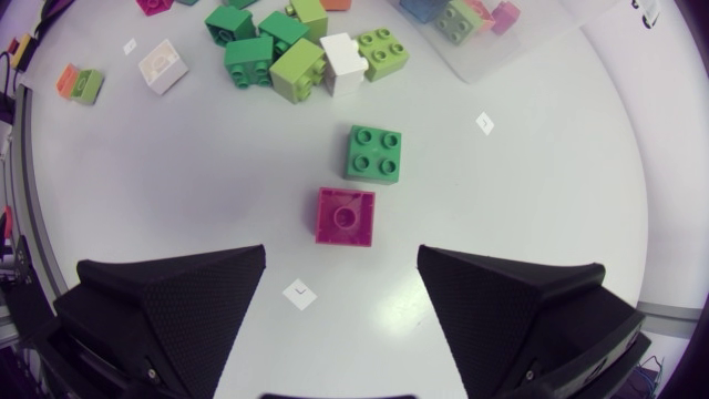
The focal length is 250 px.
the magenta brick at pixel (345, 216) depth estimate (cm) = 14.6
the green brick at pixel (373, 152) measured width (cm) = 3.3
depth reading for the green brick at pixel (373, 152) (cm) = 14.9
